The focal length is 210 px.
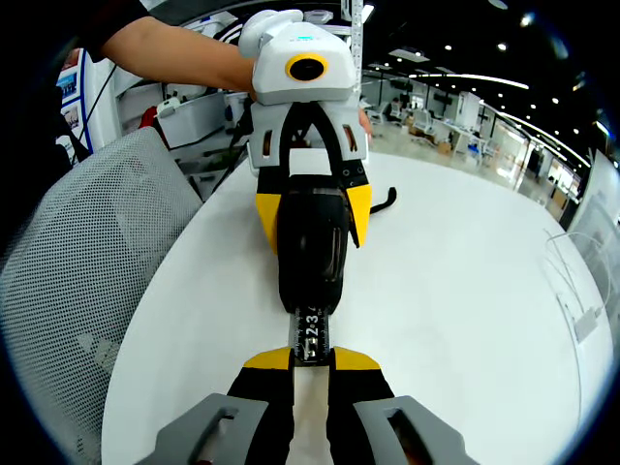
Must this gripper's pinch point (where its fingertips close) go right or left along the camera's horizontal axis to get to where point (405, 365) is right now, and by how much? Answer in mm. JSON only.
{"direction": "right", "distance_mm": 64}

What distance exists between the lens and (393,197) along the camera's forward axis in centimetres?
27.3

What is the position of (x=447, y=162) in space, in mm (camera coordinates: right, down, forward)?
(2085, -1306, 2512)

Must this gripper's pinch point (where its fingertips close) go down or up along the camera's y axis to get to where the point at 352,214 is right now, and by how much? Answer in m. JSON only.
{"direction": "up", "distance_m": 0.086}

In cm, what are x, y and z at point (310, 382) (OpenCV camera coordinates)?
(-0.2, 9.1, 11.6)

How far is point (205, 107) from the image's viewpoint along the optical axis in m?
0.919

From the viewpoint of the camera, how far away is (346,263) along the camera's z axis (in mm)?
196

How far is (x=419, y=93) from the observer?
144.10 inches

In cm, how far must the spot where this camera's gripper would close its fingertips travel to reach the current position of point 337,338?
2.2

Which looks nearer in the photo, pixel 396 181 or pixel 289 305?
pixel 289 305

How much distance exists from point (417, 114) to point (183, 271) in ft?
16.060

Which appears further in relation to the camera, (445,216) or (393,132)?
(393,132)

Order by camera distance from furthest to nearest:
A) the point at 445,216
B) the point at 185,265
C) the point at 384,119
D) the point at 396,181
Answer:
the point at 384,119 > the point at 396,181 > the point at 445,216 > the point at 185,265

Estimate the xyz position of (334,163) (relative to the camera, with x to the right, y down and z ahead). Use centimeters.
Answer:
(1.8, -6.8, 15.8)

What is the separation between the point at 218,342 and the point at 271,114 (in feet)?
0.612

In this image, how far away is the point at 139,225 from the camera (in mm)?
185

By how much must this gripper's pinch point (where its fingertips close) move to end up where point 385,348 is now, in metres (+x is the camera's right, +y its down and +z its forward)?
(0.050, 0.015, 0.008)

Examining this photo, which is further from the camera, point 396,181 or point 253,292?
point 396,181

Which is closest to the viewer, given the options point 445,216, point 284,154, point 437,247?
point 284,154

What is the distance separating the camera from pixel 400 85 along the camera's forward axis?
369.5 centimetres

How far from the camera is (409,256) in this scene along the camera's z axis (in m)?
0.202

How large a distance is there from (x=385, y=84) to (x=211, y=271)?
581.5 centimetres

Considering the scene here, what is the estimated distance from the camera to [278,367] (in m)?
0.079

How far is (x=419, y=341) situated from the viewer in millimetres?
135

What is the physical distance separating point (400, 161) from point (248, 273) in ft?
1.387

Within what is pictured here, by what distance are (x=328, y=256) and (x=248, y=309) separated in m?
0.083

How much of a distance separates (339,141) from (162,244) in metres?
0.245
